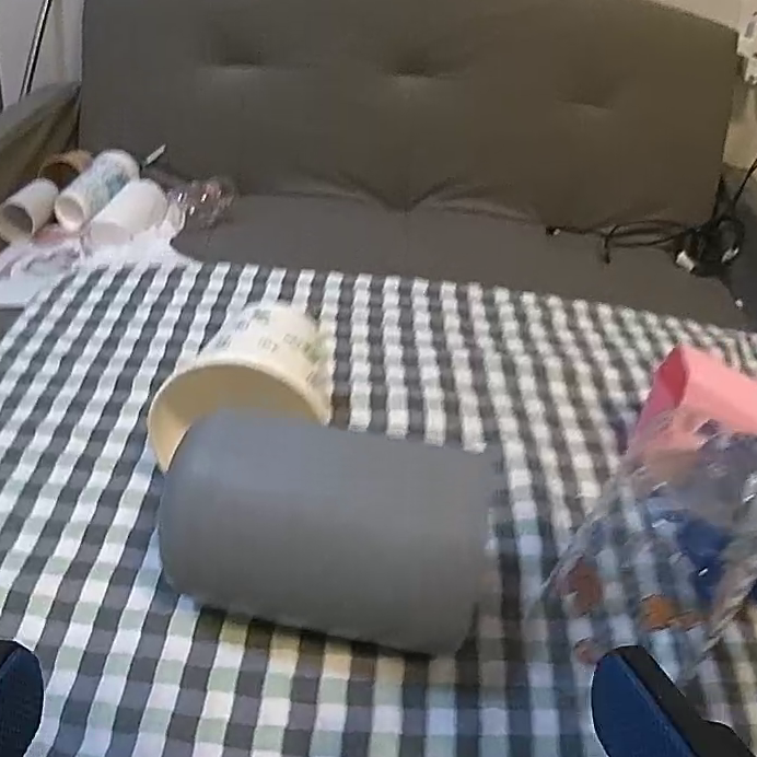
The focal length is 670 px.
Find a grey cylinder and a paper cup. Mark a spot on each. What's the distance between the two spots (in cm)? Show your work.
Grey cylinder: at (282, 521), depth ≈ 19.9 cm
Paper cup: at (142, 205), depth ≈ 92.8 cm
Gap in the image plane ≈ 46.3 cm
Depth gap = 92.8 − 19.9 = 72.9 cm
Distance = √(gap in the image plane² + depth gap²) = √(46.3² + 72.9²) = 86.4 cm
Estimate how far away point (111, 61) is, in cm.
99.3
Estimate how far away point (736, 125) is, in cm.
100.5
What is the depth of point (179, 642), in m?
0.230
